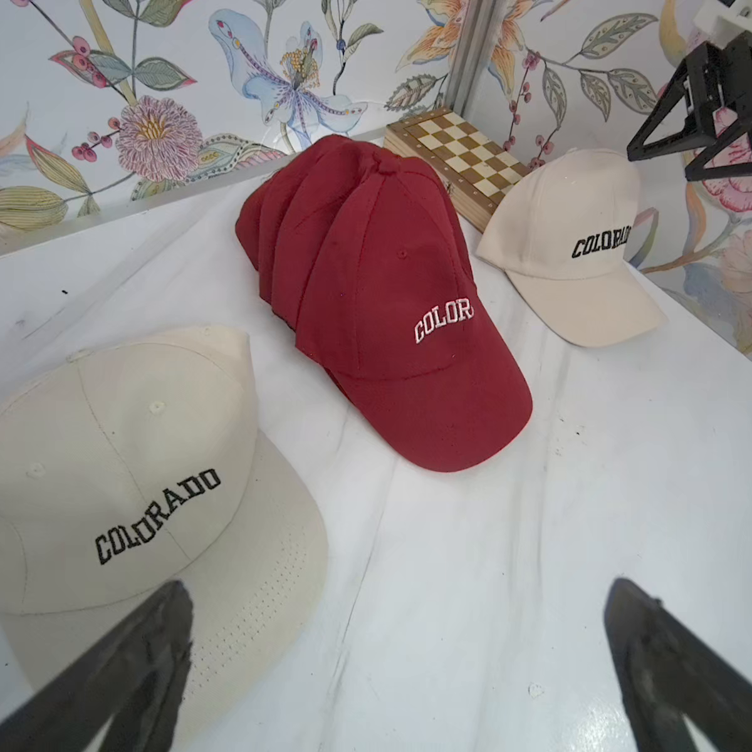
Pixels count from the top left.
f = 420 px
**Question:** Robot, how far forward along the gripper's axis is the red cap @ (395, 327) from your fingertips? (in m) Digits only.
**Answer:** 0.239

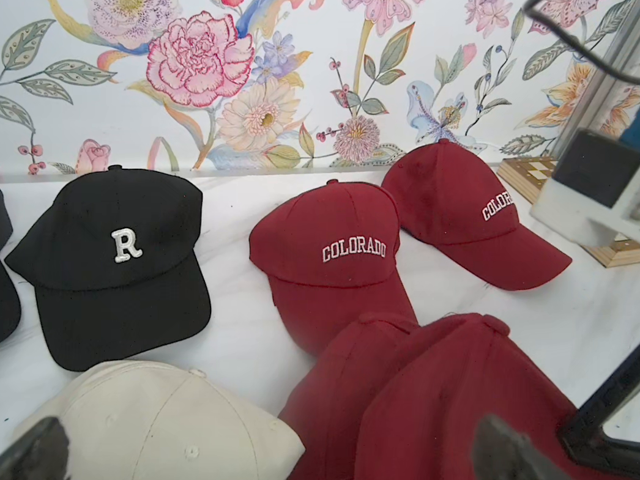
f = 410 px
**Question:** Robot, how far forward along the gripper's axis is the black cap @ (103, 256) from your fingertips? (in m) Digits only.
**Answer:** 0.294

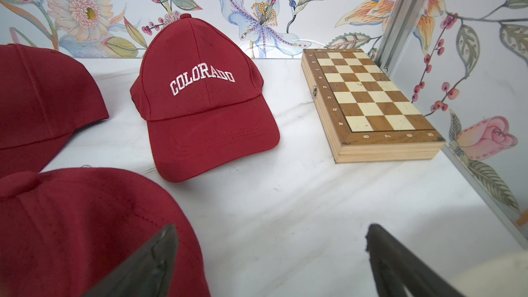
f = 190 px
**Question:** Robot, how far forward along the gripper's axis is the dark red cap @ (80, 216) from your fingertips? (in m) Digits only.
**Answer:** 0.012

